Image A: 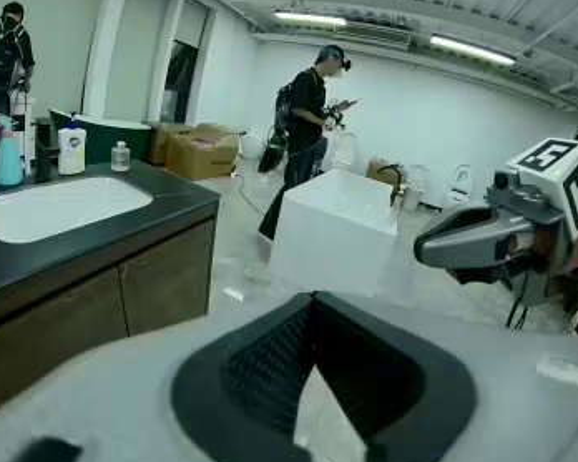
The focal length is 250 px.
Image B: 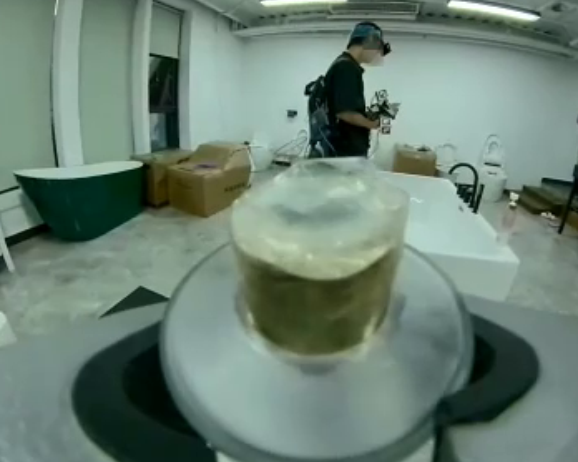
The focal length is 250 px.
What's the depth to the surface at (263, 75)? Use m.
about 4.07 m
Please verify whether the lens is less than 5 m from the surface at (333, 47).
yes
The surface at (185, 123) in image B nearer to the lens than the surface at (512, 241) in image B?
no
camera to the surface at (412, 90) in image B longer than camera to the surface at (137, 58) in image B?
yes
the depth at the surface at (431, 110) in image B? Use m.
about 3.33 m
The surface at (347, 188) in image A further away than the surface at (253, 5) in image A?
no
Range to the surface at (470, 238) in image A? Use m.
about 0.18 m
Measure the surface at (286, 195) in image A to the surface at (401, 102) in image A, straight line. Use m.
about 3.58 m
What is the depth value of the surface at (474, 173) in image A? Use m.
about 3.71 m
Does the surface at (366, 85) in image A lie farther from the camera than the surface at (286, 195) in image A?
yes
